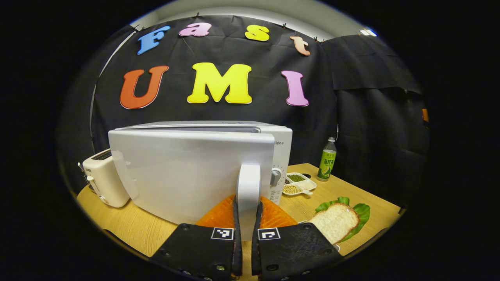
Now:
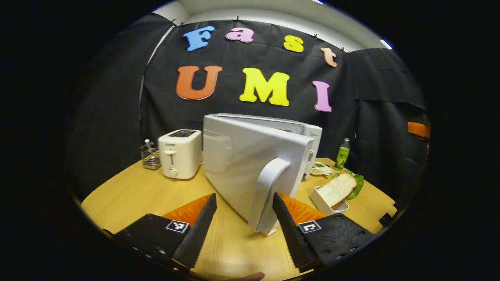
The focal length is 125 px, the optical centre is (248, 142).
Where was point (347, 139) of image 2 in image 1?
[331, 140]
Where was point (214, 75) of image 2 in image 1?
[158, 76]
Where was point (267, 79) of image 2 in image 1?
[222, 74]
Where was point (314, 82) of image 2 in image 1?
[283, 73]
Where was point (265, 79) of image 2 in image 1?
[220, 73]
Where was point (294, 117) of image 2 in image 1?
[259, 117]
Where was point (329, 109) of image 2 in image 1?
[305, 102]
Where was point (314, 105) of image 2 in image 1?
[285, 100]
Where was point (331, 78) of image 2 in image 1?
[304, 67]
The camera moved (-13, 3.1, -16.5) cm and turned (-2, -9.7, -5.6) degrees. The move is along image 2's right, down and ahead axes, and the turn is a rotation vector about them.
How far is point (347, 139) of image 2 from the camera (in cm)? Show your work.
In image 1: (331, 140)
Lens distortion: too large to triangulate
Depth ≈ 51.3 cm
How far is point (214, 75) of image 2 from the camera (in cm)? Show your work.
In image 1: (158, 76)
Lens distortion: too large to triangulate
Depth ≈ 66.7 cm
